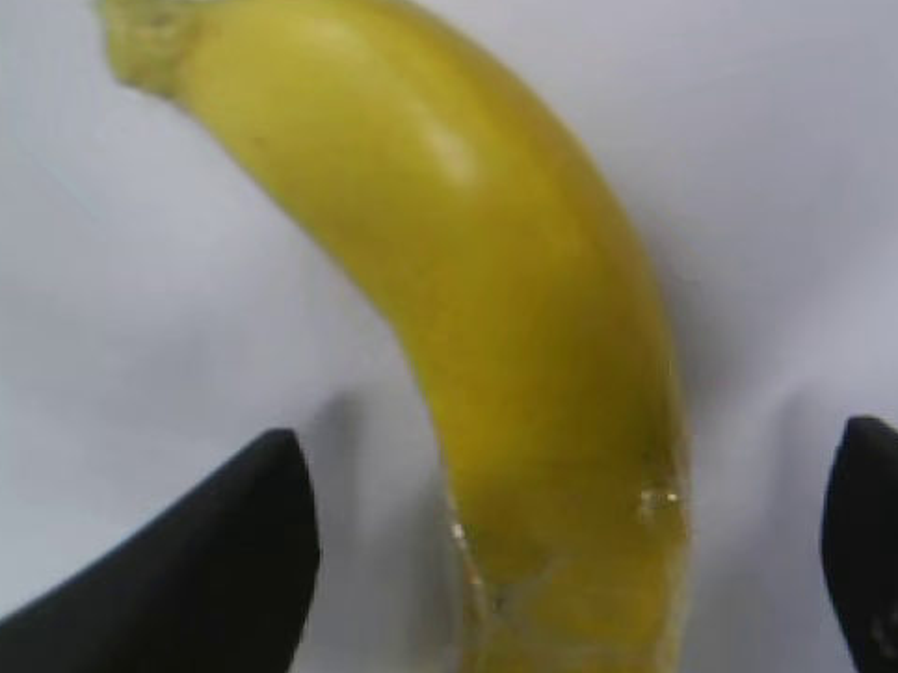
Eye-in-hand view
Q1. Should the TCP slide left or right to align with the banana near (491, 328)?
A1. Left.

